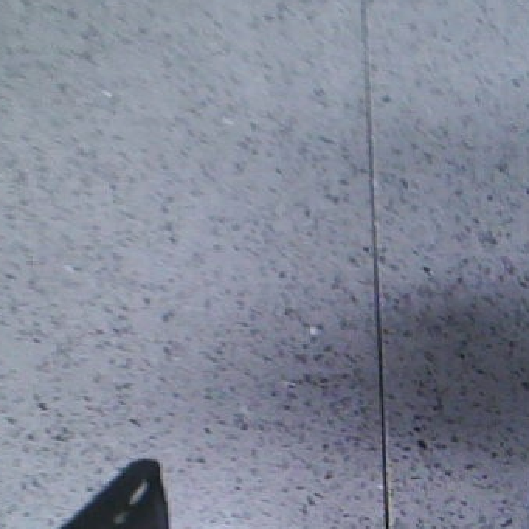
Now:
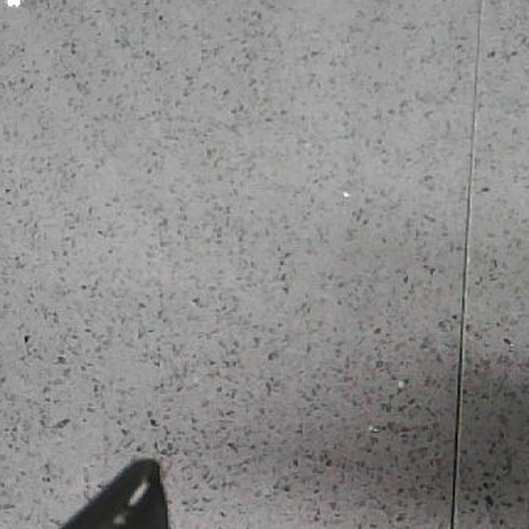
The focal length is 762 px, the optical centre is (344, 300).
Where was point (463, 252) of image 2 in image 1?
[368, 174]
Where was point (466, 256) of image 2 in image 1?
[372, 179]
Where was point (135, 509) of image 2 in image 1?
on the gripper
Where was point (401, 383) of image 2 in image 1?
[314, 331]
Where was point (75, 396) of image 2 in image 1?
out of view
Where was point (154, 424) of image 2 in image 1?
[39, 411]
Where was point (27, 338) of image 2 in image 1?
out of view
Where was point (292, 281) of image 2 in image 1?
[178, 230]
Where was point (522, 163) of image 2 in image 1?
[424, 64]
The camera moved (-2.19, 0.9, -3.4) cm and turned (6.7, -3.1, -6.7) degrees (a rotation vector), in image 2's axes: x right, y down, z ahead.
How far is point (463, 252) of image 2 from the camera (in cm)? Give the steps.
Match in image 1: (368, 174)
Lens distortion: small
Without the rotation = (368, 174) rotated by (-6.7, 3.1, 6.7) degrees = (418, 270)
Shift in x = 418 - 463 = -45 px
Pixels from centre = 418 - 344 = 74 px
Depth = (focal length · move right - pixels from centre · move ahead) / shift = (762 · (-2.19) - 74 · (-3.4)) / (-45) = (-1668.78 - (-251.6)) / (-45) = -1417.18 / (-45) = 31.5 cm
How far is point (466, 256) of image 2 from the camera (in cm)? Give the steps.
Match in image 1: (372, 179)
Lens distortion: small
Without the rotation = (372, 179) rotated by (-6.7, 3.1, 6.7) degrees = (421, 275)
Shift in x = 421 - 466 = -45 px
Pixels from centre = 421 - 344 = 77 px
Depth = (focal length · move right - pixels from centre · move ahead) / shift = (762 · (-2.19) - 77 · (-3.4)) / (-45) = (-1668.78 - (-261.8)) / (-45) = -1406.98 / (-45) = 31.3 cm
